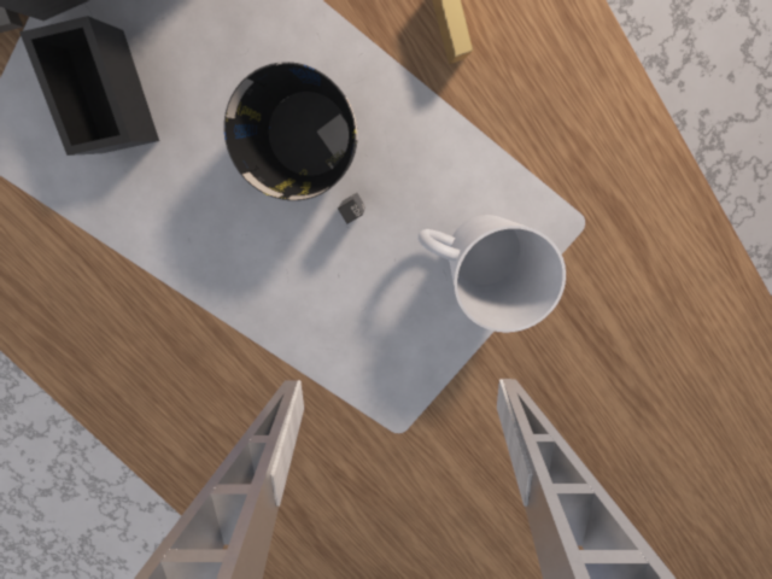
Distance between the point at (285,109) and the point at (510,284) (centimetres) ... 26 cm
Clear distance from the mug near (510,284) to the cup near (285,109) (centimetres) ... 8 cm
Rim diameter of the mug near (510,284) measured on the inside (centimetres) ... 8 cm
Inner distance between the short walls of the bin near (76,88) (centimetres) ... 8 cm
